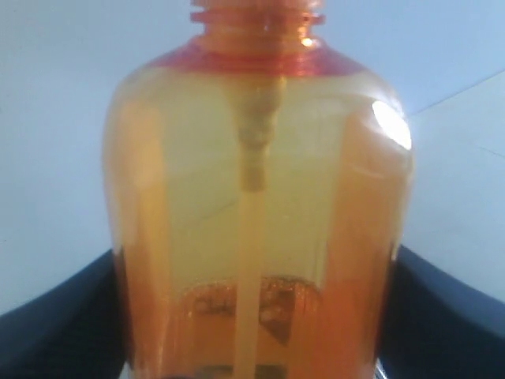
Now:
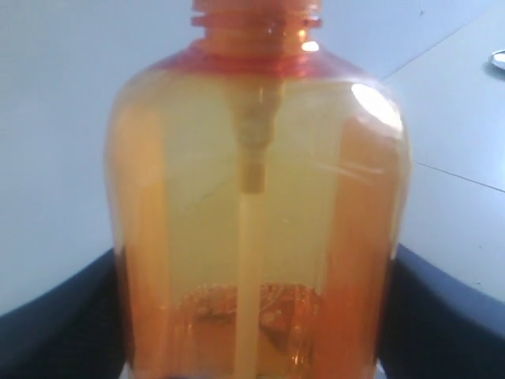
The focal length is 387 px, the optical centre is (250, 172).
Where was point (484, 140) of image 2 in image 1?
out of view
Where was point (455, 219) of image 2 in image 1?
out of view
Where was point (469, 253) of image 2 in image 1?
out of view
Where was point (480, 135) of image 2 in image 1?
out of view
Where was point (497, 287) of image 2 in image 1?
out of view
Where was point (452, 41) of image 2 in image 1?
out of view
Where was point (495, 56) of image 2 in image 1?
out of view
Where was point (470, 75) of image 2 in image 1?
out of view
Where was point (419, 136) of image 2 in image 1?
out of view
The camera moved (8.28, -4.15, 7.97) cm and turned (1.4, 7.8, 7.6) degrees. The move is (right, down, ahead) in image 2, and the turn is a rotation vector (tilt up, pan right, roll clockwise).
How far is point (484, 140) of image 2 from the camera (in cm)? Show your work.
In image 1: out of view, so can't triangulate
Depth by eye ≈ 74.3 cm
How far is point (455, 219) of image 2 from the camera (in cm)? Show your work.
In image 1: out of view, so can't triangulate
Depth by eye ≈ 57.6 cm
